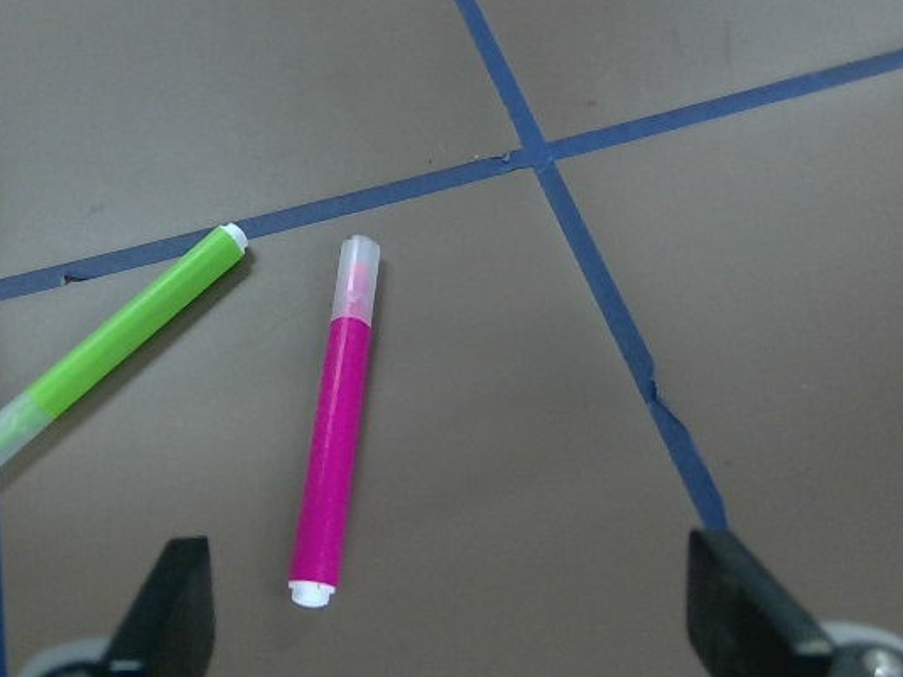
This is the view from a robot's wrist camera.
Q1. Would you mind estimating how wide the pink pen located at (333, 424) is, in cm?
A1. The pink pen located at (333, 424): about 1.6 centimetres.

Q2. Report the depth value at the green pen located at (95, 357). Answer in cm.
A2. That's 28.6 centimetres.

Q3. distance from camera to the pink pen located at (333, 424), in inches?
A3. Depth: 10.8 inches.

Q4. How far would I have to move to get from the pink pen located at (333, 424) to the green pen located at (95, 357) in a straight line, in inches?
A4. About 3.6 inches, straight-line.

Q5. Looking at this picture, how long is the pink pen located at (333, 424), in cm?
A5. About 13.5 centimetres.

